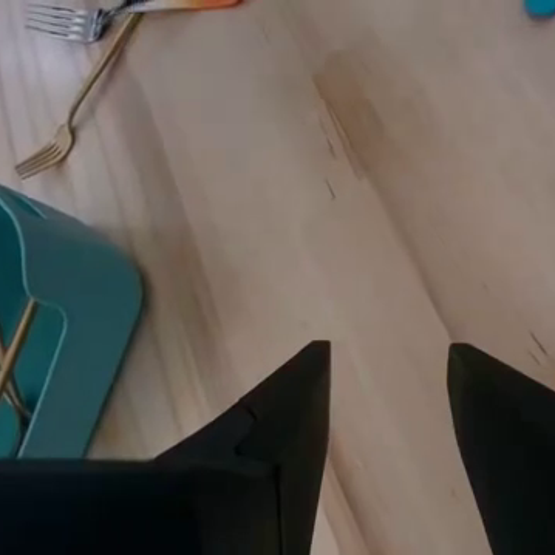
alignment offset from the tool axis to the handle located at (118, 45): 18.2 centimetres to the left and 9.5 centimetres up
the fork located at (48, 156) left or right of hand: Left
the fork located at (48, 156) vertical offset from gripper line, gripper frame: 1.7 centimetres up
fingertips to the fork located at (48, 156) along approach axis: 29.2 centimetres
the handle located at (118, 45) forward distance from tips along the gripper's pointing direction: 30.3 centimetres
